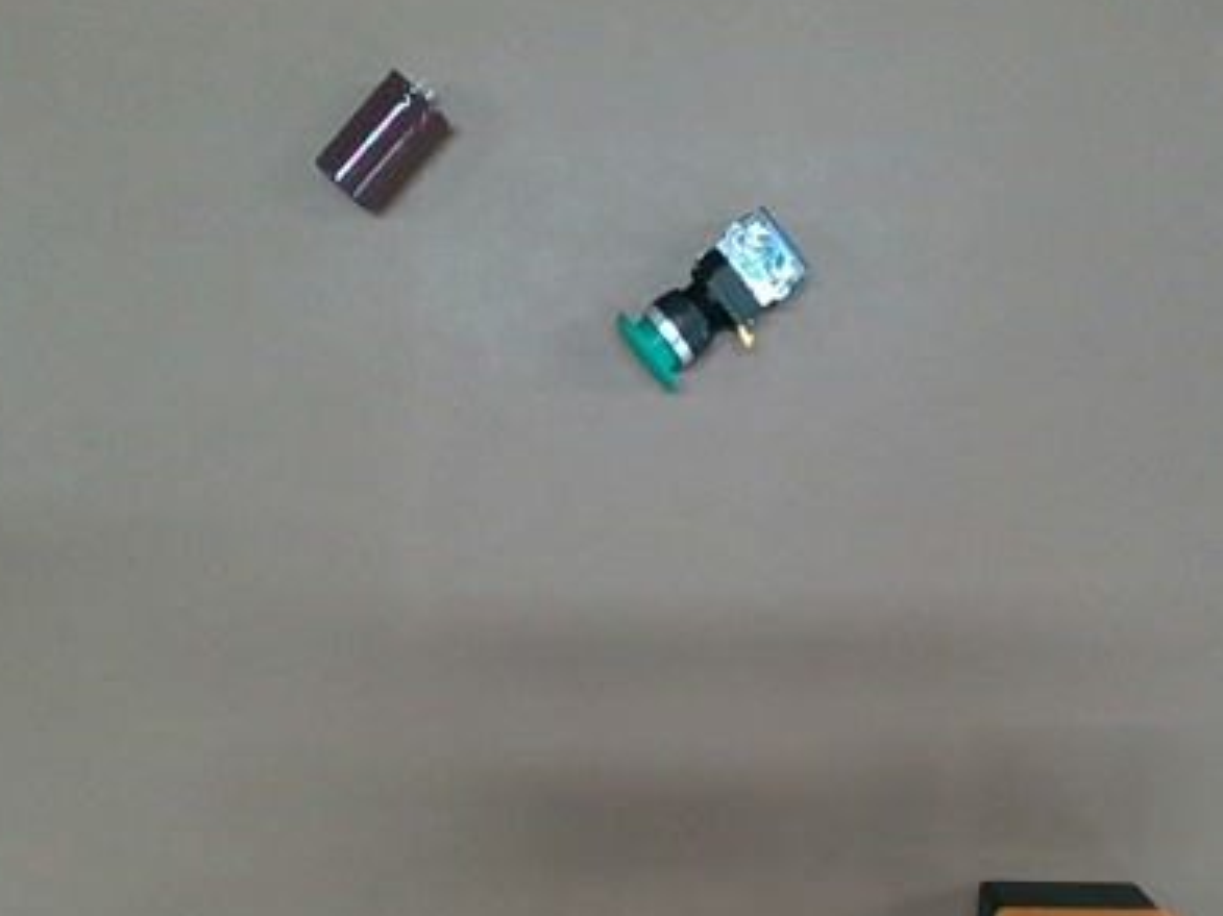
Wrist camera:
Is the dark maroon ribbed block near x=398, y=126 wider than what fits between fingers that open to 6 cm? No
Give the horizontal direction the dark maroon ribbed block near x=398, y=126 has to move in to be centred in the image. Right
